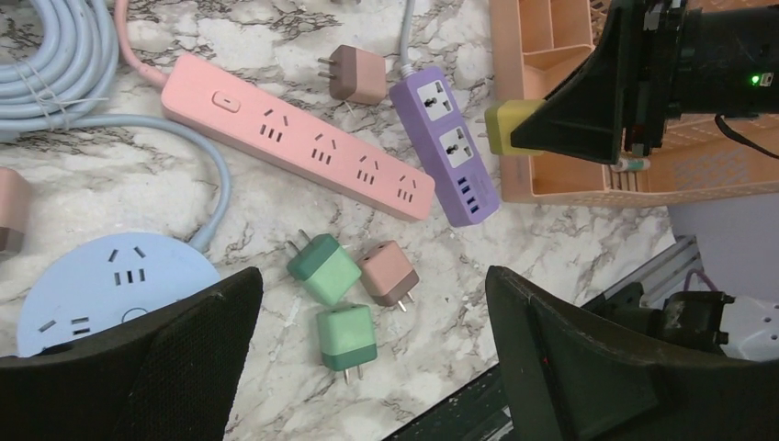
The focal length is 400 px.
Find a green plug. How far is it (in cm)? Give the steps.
Position in the image: (344, 323)
Edge pixels: (321, 348), (375, 340)
Span in the image = sqrt((375 - 321)**2 + (348 - 340)**2) = 55 px
True span ~ 4.4 cm
Depth = focal length * true span / span in the image = 400 * 4.4 / 55 = 32.0 cm
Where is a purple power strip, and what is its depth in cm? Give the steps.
Position in the image: (420, 96)
Edge pixels: (412, 75), (479, 222)
Span in the image = sqrt((479 - 412)**2 + (222 - 75)**2) = 162 px
True span ~ 15.6 cm
Depth = focal length * true span / span in the image = 400 * 15.6 / 162 = 38.5 cm
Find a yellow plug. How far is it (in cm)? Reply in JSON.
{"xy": [507, 114], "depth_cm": 31.6}
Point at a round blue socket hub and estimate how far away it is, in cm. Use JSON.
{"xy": [130, 271], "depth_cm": 24.1}
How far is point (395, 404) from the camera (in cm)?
36.5
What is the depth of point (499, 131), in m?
0.326
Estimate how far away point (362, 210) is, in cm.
36.5
